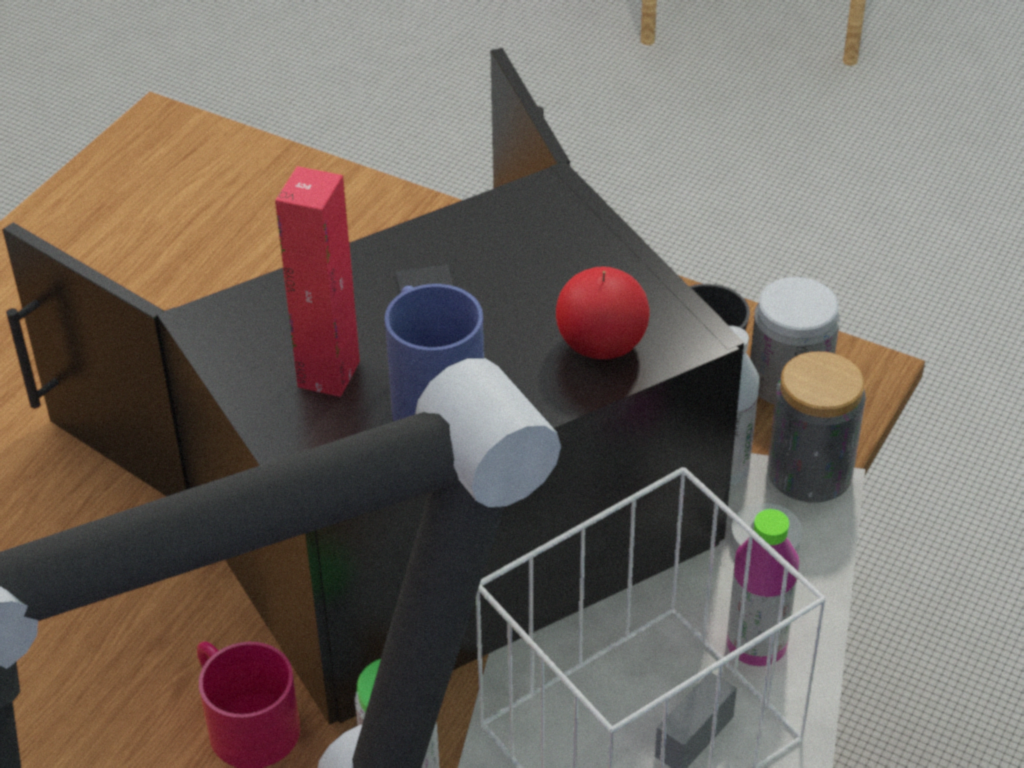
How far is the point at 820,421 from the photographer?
6.100 ft

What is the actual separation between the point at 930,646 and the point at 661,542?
3.112ft

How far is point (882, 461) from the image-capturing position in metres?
2.917

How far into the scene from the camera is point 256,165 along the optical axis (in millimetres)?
2340

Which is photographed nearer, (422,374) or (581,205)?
(422,374)

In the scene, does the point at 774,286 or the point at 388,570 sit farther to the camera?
the point at 774,286

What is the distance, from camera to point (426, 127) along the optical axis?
351.6cm

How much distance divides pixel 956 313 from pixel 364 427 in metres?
1.718

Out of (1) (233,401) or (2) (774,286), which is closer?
(1) (233,401)

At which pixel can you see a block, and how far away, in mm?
(695, 722), 1702 mm

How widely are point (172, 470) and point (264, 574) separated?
7.94 inches

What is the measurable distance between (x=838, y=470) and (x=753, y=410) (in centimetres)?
10.2

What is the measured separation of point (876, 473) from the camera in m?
2.900

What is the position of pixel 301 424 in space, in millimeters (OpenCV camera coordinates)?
(-178, 34, 1660)

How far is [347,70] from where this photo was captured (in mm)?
3644

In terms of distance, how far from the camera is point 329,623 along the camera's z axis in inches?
65.34

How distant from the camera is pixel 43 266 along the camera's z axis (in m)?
1.839

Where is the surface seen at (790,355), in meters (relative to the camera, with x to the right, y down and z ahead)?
(0.281, -0.029, 1.981)
